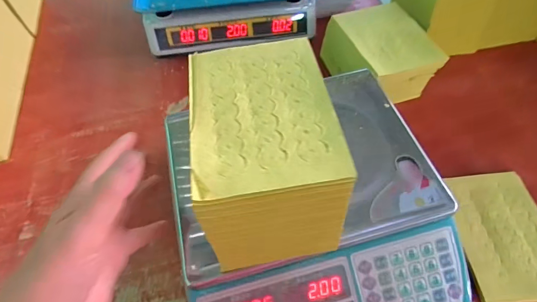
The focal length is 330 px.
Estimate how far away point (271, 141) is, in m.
0.263
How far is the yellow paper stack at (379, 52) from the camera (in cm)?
56.9
